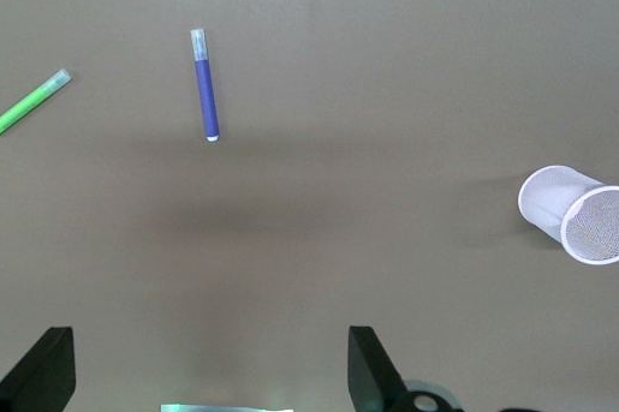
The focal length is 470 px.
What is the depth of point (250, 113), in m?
0.557
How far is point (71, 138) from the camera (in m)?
0.576
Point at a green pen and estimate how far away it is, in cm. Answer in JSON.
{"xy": [25, 106], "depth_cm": 56.0}
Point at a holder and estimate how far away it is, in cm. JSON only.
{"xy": [572, 214], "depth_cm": 47.9}
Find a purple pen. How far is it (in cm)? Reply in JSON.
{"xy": [206, 87], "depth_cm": 54.1}
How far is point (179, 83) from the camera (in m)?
0.551
